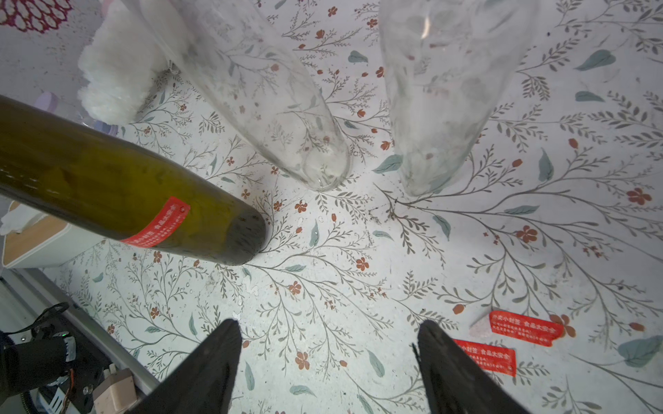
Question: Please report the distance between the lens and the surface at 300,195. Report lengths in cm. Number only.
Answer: 31.6

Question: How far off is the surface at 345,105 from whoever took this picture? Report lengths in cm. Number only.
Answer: 32.3

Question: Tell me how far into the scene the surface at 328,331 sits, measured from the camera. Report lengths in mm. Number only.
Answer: 266

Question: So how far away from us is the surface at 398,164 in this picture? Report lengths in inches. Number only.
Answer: 11.1

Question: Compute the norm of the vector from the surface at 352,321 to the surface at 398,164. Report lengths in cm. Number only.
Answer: 17.9

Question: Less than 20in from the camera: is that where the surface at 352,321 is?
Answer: Yes

